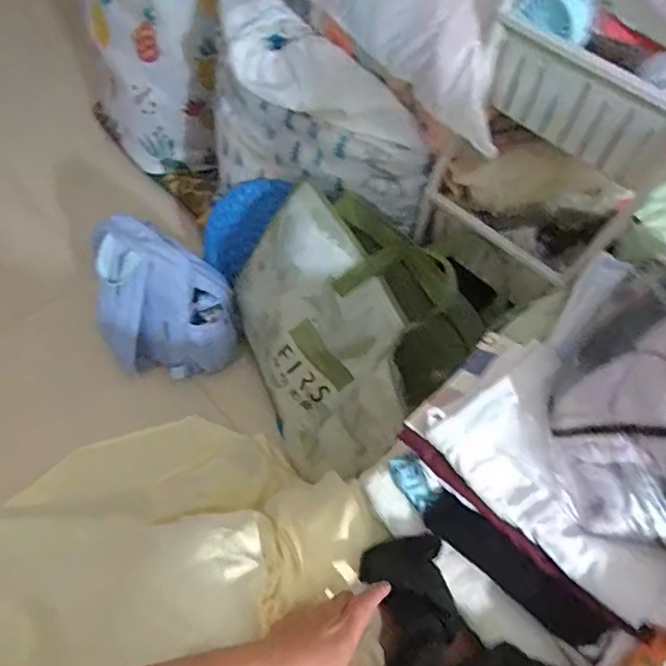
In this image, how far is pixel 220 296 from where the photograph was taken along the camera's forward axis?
1013 mm

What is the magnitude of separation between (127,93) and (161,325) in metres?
0.659

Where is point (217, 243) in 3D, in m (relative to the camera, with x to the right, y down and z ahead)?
(-0.243, -0.189, 1.124)

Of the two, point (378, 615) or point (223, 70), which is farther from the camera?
point (223, 70)

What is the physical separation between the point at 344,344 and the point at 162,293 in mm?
359

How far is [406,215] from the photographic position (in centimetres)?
88.7

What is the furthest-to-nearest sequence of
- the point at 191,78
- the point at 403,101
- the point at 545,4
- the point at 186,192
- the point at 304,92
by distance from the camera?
the point at 186,192, the point at 191,78, the point at 304,92, the point at 403,101, the point at 545,4

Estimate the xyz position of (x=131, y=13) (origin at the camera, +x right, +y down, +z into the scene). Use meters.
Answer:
(-0.440, -0.697, 1.168)

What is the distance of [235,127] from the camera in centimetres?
96.7

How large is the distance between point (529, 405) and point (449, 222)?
412 millimetres

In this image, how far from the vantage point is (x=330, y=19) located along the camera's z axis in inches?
32.10

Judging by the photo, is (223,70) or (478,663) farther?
(223,70)

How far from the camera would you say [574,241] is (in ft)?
2.495

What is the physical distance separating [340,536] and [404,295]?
1.378ft

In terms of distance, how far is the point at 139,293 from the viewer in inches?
38.28

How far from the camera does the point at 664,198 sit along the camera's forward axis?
0.868 m

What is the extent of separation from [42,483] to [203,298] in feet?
1.416

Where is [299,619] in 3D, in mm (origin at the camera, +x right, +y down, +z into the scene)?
(-29, 247, 462)

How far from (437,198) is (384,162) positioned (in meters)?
0.106

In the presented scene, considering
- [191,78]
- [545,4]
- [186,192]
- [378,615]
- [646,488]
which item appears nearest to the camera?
[646,488]

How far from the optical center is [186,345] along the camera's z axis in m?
1.021

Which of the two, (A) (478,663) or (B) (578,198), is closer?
(A) (478,663)

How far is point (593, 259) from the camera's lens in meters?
0.689
